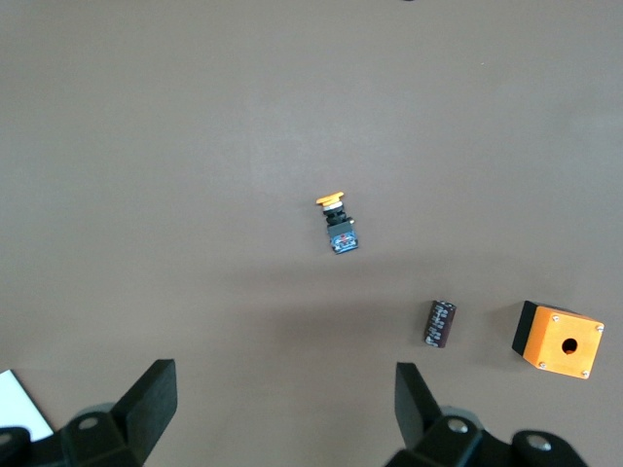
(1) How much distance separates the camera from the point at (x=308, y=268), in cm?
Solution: About 54.2 cm from the camera.
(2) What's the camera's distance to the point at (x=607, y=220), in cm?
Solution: Close to 52.9 cm.
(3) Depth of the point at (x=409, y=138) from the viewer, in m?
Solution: Close to 0.522 m.
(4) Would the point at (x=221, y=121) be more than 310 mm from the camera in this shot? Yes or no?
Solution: Yes
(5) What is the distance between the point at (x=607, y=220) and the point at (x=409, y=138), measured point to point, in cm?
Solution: It's about 30.6 cm.
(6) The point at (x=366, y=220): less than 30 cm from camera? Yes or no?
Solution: No
